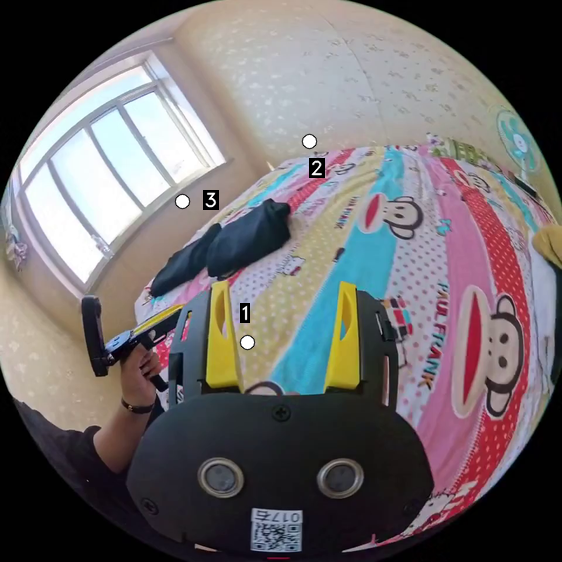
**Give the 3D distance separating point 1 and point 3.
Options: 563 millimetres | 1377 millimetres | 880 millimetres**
1377 millimetres

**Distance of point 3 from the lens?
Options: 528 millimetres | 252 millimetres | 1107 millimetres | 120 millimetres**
1107 millimetres

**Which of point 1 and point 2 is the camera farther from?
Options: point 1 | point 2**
point 2

